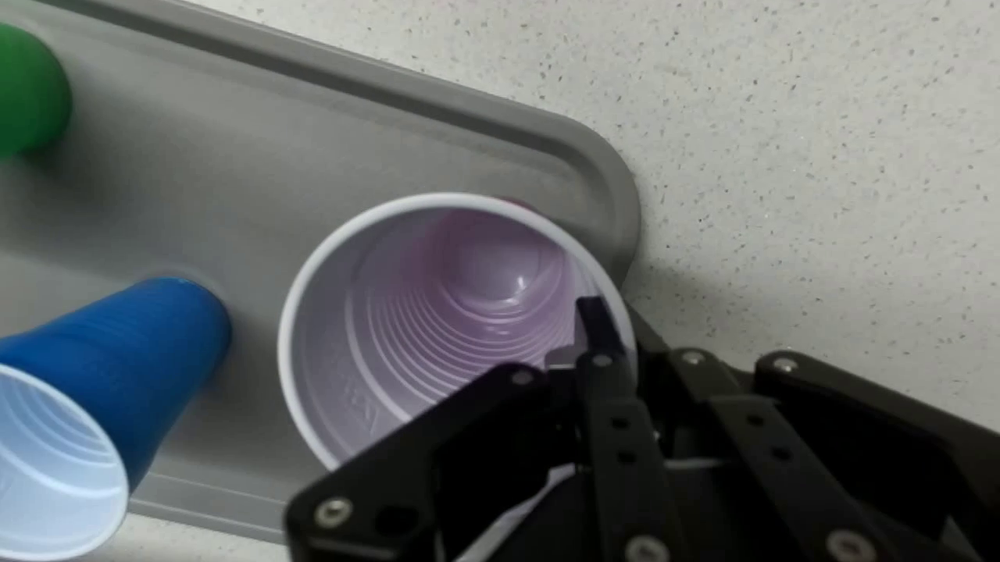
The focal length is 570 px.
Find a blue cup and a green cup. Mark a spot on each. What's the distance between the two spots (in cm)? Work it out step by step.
Blue cup: at (149, 344), depth ≈ 25.0 cm
Green cup: at (31, 90), depth ≈ 24.9 cm
Gap across the image ≈ 12.3 cm
Depth gap = 25.0 - 24.9 = 0.1 cm
Distance = sqrt(gap across the image^2 + depth gap^2) = sqrt(12.3^2 + 0.1^2) = 12.3 cm
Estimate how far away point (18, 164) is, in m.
0.286
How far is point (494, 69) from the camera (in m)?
0.271
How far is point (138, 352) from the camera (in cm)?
24.1
